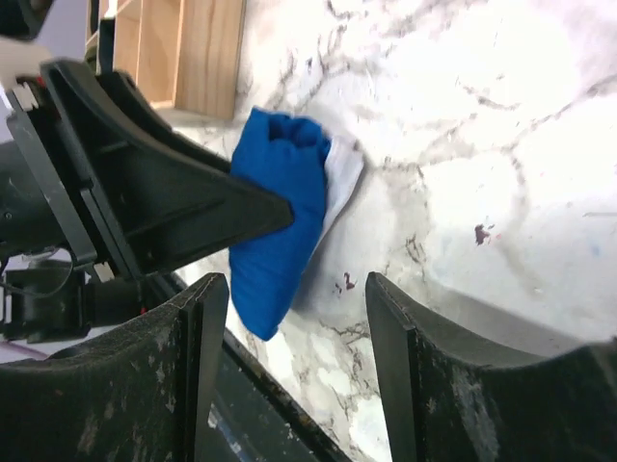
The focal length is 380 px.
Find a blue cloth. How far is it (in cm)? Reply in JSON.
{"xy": [281, 151], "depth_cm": 18.6}
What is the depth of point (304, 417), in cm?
25.1
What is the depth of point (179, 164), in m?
0.176
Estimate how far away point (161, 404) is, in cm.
8.3
